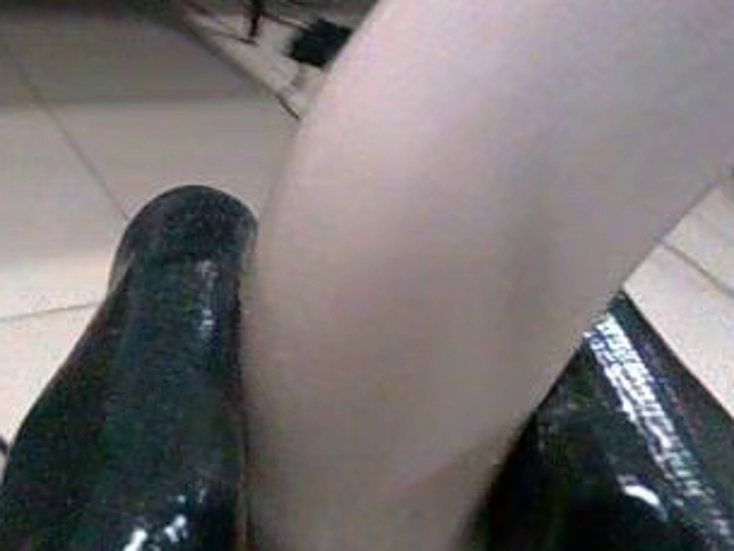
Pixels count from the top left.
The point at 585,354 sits seven centimetres from the camera.
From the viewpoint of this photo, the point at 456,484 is seven centimetres away.
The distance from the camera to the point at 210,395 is six centimetres.
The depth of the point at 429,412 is six centimetres.
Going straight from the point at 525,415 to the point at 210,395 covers two centimetres.
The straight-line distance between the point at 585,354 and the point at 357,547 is two centimetres.
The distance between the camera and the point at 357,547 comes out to seven centimetres.
